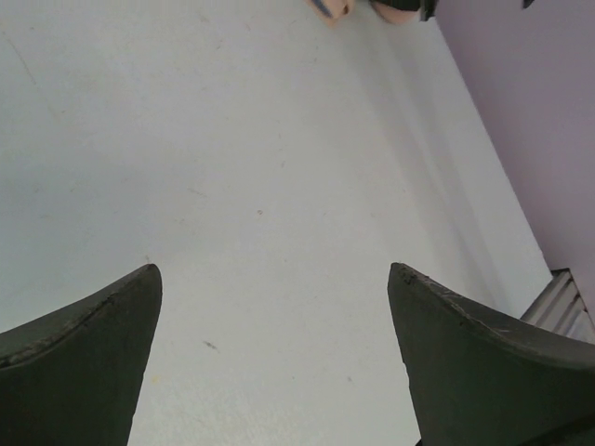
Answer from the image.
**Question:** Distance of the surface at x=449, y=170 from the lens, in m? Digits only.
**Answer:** 0.564

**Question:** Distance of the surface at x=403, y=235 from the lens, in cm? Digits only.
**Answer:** 45.2

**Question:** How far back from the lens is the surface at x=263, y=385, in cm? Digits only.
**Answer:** 29.0

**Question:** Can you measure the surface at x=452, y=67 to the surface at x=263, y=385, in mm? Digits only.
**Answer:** 617

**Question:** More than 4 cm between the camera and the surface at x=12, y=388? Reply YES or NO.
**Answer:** YES

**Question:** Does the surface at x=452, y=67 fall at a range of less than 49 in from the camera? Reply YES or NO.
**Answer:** YES

